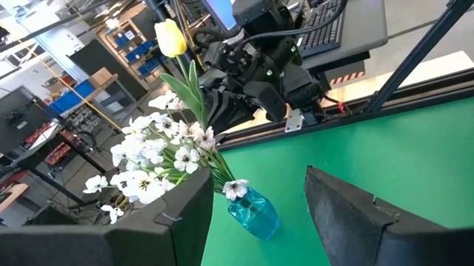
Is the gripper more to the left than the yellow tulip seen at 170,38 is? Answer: Nope.
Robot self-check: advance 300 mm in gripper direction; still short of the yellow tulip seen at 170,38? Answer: Nope.
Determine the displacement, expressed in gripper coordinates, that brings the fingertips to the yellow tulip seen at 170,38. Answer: Left by 105 mm, up by 69 mm, forward by 254 mm.
